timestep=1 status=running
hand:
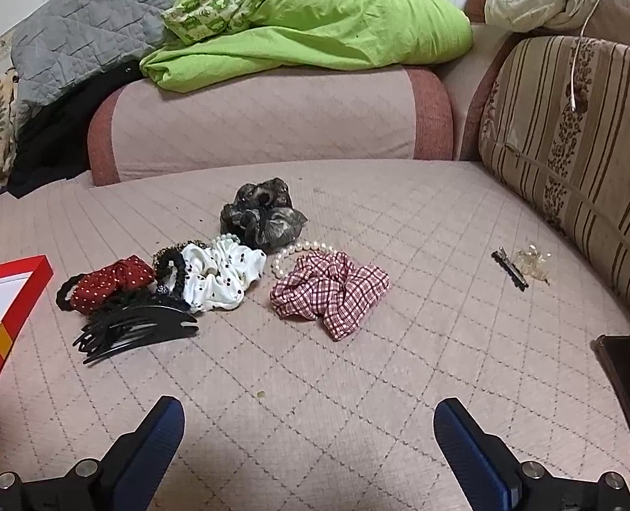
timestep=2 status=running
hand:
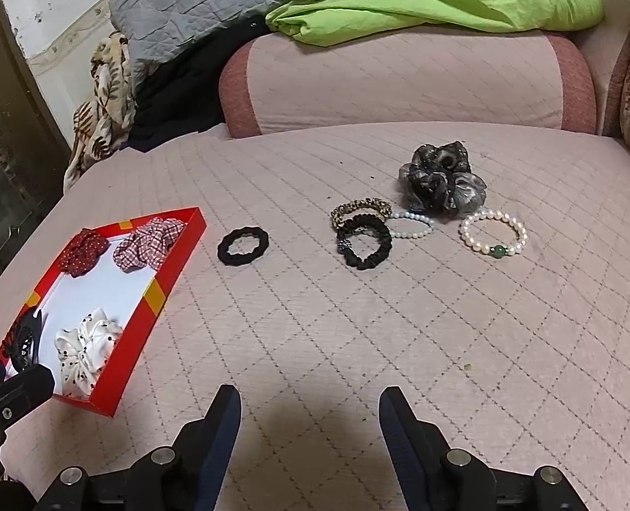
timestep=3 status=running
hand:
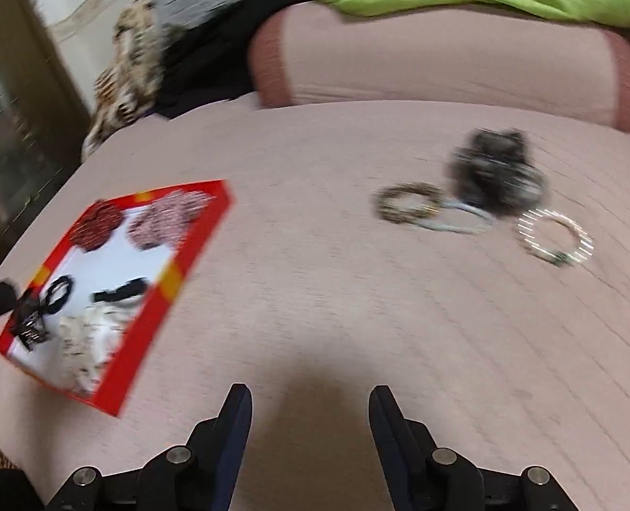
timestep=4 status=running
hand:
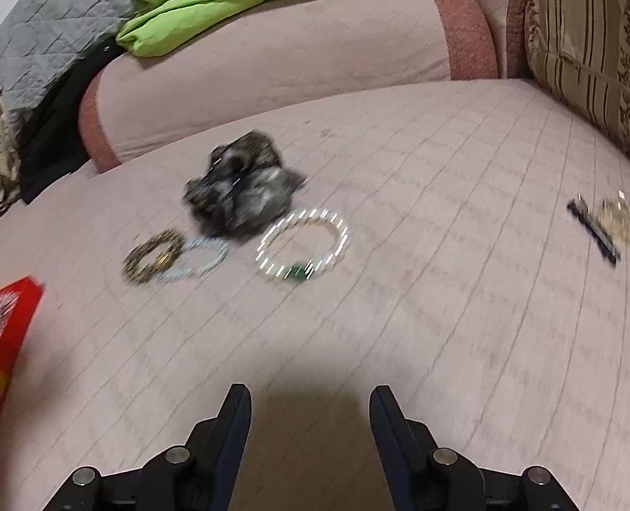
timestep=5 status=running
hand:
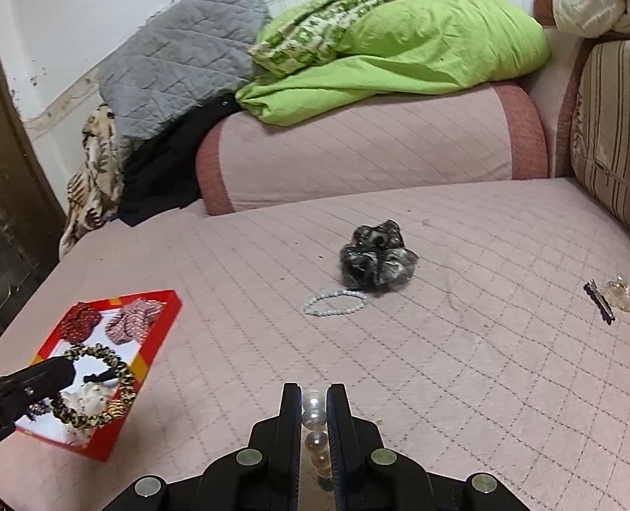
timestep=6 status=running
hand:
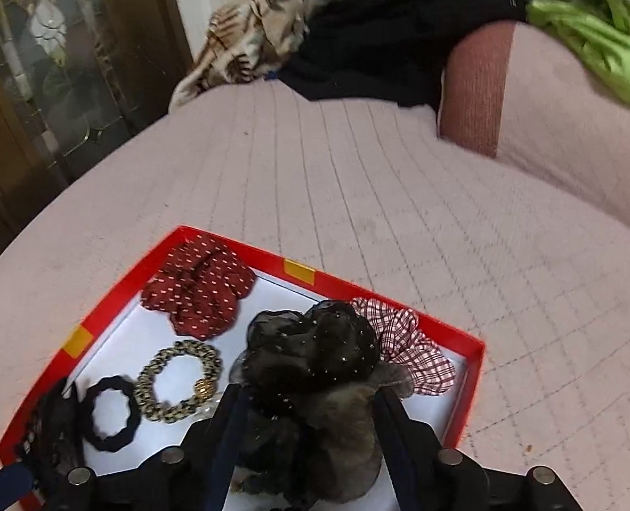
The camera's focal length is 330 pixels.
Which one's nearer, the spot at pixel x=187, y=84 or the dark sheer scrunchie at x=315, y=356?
the dark sheer scrunchie at x=315, y=356
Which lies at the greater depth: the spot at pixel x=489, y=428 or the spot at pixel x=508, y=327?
the spot at pixel x=508, y=327
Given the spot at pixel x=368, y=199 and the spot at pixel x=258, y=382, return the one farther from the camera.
the spot at pixel x=368, y=199
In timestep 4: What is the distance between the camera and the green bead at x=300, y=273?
approx. 21.6 cm
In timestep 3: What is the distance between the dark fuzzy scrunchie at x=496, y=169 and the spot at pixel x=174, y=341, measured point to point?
approx. 30.6 cm
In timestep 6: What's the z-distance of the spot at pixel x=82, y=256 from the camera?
approx. 32.5 cm
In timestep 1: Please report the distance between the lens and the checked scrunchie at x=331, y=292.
approx. 26.1 cm
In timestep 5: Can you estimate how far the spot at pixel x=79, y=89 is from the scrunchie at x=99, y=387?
approx. 119.5 cm
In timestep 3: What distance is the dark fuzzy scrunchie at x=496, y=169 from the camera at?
approx. 24.7 cm
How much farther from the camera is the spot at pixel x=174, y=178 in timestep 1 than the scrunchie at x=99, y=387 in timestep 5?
25.5 cm
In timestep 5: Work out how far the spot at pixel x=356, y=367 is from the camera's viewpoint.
approx. 30.0 cm
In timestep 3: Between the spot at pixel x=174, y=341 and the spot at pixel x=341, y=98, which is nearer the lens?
the spot at pixel x=174, y=341
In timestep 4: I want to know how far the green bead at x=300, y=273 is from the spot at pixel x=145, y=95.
approx. 50.0 cm
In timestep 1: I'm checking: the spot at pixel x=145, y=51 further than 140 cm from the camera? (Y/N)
N
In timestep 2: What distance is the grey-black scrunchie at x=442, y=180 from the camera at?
approx. 30.1 cm
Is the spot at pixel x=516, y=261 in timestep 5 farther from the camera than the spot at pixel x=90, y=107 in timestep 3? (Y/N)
N
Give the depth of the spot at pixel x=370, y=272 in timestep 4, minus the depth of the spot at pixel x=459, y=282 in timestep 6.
-4.2 cm
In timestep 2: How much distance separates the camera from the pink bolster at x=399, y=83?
approx. 53.8 cm
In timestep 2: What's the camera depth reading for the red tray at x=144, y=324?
approx. 27.3 cm
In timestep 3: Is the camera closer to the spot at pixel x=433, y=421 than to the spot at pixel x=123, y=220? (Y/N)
Y
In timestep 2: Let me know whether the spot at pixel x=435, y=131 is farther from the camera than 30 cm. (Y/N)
Y
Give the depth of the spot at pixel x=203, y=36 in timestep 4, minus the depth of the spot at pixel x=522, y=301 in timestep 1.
16.0 cm
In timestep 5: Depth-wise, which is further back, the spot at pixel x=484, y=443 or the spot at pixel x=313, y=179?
the spot at pixel x=313, y=179
